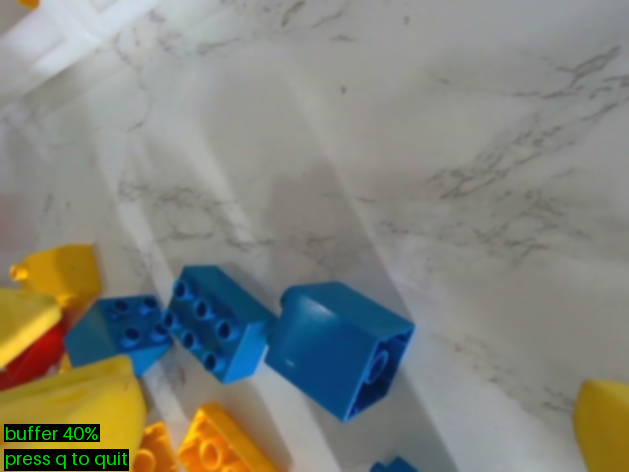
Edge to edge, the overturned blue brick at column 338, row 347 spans 49mm.
